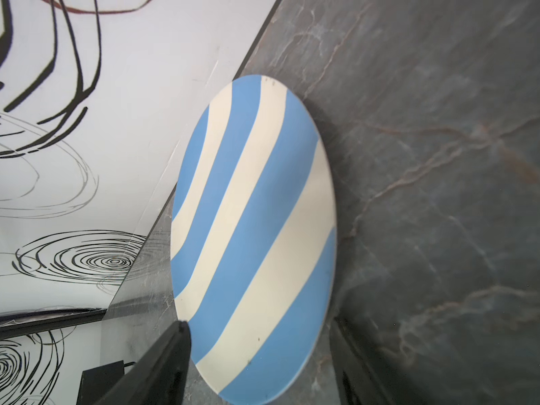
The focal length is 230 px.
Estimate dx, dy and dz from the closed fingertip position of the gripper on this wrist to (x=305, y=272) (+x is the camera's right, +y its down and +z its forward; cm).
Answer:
(1.9, -2.1, 0.9)

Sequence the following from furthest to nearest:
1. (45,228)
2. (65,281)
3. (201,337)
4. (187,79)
(65,281) > (45,228) > (187,79) > (201,337)

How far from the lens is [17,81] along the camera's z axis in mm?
182

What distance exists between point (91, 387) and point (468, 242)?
0.44 meters

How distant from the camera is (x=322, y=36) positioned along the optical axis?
0.12 m

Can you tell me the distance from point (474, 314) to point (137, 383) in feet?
0.32

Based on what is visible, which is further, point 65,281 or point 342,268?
point 65,281

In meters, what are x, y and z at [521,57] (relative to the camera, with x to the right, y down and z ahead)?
(0.070, -0.038, 0.066)

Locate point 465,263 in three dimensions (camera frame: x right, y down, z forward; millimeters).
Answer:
(59, 17, 71)

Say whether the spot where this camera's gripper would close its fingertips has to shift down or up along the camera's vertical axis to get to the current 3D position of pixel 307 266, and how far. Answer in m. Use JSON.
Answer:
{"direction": "up", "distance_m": 0.024}

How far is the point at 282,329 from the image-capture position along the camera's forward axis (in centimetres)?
11.3

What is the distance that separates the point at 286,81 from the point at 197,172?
0.367 ft

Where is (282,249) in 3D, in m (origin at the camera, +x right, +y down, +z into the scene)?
(0.006, 0.023, 0.118)

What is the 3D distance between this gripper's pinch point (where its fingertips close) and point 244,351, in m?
0.06

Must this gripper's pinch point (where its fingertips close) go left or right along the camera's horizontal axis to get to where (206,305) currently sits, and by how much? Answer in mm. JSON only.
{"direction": "left", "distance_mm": 48}

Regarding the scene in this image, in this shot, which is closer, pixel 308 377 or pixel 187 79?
pixel 308 377

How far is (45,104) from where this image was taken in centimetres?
20.3

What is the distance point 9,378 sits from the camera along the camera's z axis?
0.62m

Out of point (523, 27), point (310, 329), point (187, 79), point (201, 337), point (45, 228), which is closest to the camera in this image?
point (523, 27)

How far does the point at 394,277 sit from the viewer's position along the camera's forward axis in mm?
86

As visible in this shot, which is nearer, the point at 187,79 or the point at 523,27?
the point at 523,27

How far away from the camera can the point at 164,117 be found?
0.24 meters

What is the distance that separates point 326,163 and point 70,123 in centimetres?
26.8

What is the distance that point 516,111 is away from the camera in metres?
0.07

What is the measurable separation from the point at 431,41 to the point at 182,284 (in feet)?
0.76

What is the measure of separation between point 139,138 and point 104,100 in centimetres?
5.1

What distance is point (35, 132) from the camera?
22.2 centimetres
